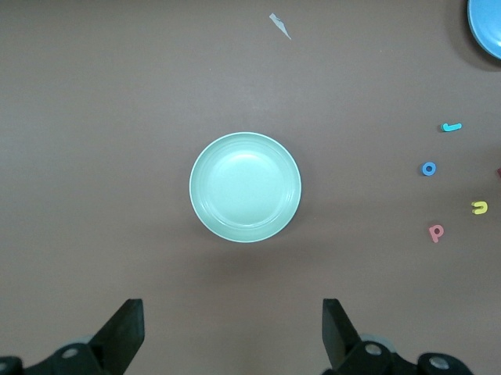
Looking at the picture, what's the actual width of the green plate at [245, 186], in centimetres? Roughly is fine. About 20 cm across.
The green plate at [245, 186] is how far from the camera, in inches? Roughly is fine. It's roughly 22 in from the lens.
